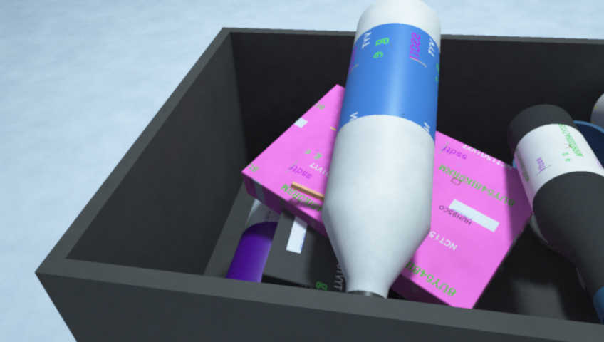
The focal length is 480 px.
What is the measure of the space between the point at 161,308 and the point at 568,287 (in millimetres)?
457

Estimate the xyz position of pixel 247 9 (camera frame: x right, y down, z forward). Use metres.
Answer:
(-0.144, -0.425, 1.267)

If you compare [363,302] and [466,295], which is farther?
[466,295]

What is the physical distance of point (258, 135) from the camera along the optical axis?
2.290ft

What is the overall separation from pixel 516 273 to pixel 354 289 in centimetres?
30.2

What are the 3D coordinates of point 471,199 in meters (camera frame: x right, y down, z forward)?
(0.158, 0.027, 0.450)

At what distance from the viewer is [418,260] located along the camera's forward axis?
41.5 centimetres

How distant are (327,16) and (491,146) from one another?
69.8cm

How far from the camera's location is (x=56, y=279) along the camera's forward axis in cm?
31.3

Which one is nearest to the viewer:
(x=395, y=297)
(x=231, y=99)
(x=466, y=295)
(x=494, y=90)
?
(x=466, y=295)

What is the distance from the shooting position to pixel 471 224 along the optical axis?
0.433 m

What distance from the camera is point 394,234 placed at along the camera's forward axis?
352 millimetres

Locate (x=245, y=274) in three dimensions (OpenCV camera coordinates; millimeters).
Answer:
(-55, 101, 469)

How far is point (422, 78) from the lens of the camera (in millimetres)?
427

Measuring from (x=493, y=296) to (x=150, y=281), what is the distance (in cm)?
39.6

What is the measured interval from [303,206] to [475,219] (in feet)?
0.516

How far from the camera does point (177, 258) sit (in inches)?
19.74

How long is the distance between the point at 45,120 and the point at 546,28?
1.072 meters

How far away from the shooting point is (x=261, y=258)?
48.1cm

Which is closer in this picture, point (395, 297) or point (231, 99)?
point (395, 297)

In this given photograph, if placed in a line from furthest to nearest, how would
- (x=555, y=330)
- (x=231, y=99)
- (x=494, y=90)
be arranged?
1. (x=231, y=99)
2. (x=494, y=90)
3. (x=555, y=330)

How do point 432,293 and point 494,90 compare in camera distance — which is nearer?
point 432,293

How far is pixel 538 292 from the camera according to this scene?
1.771 feet
